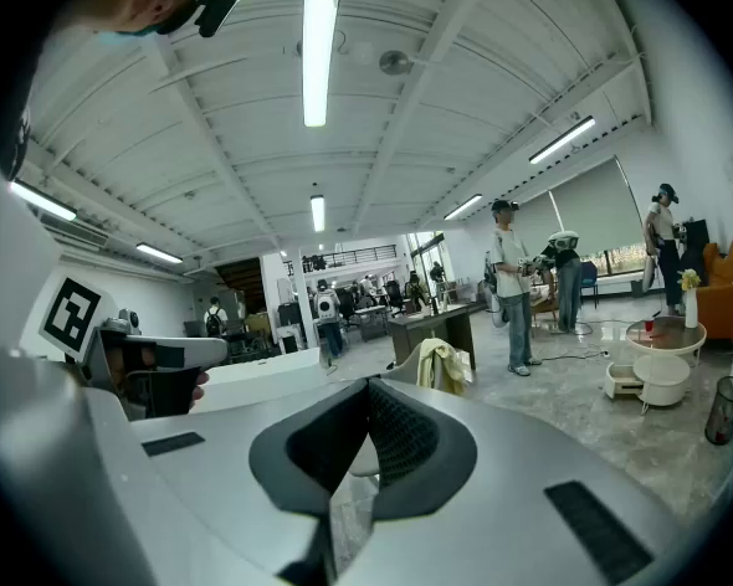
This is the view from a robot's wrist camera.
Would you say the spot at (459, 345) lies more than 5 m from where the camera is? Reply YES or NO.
NO.

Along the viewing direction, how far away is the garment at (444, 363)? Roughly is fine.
~0.7 m.

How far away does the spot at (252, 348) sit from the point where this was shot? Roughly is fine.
~4.1 m.

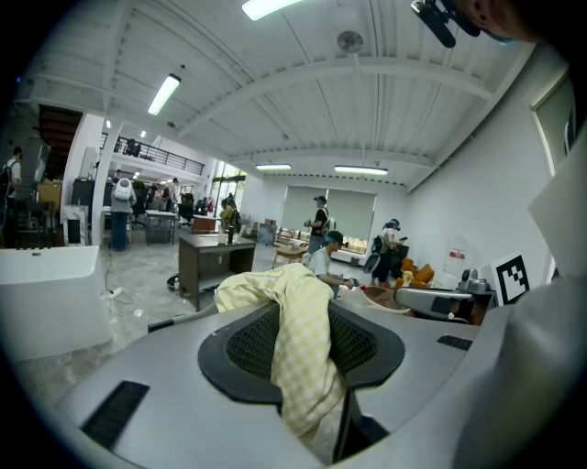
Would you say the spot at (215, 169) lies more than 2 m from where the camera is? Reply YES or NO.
YES.

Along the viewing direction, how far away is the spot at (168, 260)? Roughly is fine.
~1.9 m.

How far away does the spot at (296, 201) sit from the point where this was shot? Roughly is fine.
~5.0 m.

